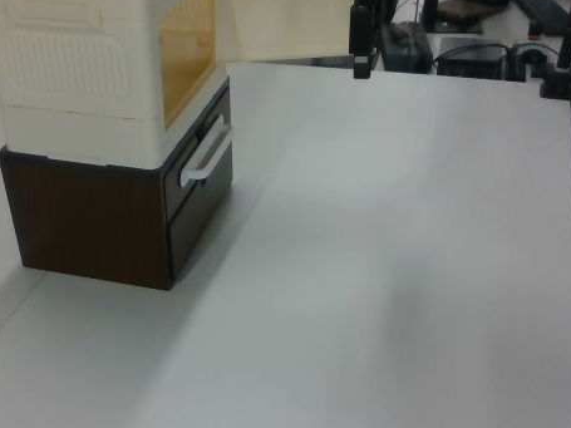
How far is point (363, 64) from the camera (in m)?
1.005
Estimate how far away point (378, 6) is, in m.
0.982
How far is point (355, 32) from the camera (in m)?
0.964
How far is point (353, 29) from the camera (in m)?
0.963
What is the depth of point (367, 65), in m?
1.012
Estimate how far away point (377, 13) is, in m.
0.983
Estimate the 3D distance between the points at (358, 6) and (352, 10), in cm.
0.9
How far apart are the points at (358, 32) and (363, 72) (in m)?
0.065
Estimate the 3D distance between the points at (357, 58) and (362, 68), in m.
0.017
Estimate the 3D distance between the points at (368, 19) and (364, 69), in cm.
7.6
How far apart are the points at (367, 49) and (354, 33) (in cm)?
2.6
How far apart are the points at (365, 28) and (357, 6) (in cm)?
2.8
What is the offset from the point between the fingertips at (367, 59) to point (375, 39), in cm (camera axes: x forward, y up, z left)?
2.2, 3.4, -1.8
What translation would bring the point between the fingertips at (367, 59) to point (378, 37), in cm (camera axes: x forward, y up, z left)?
1.8, 3.7, -2.0
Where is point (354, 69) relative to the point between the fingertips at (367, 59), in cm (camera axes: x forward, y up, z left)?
-3.7, -2.3, 2.6
